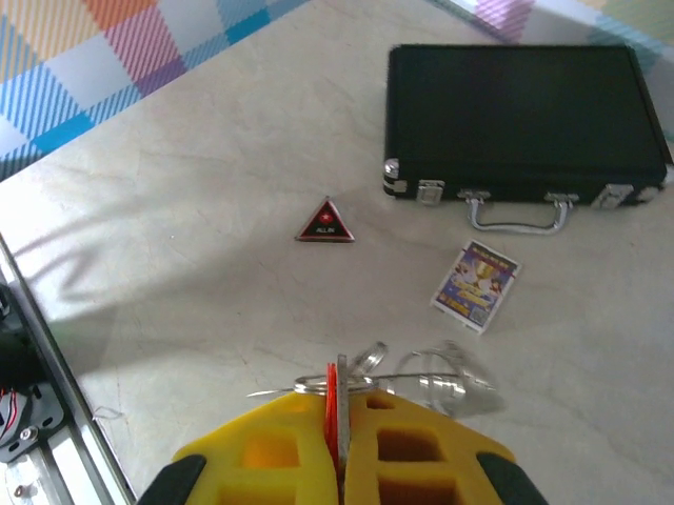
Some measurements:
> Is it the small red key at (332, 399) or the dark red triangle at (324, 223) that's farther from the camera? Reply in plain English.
Measured from the camera, the farther of the small red key at (332, 399) and the dark red triangle at (324, 223) is the dark red triangle.
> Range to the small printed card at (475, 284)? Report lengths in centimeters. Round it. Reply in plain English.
The small printed card at (475, 284) lies at roughly 43 cm from the camera.
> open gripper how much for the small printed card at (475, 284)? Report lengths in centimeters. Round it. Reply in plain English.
Measured across, the small printed card at (475, 284) comes to 6 cm.
